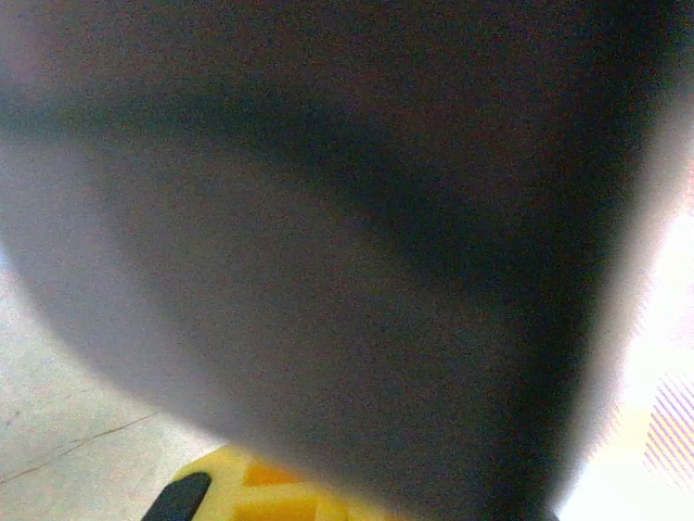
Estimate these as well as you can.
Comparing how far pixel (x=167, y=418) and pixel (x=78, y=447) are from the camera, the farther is pixel (x=167, y=418).
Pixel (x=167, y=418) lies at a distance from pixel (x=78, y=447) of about 1 in.
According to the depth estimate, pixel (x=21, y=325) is 3 in from the camera.
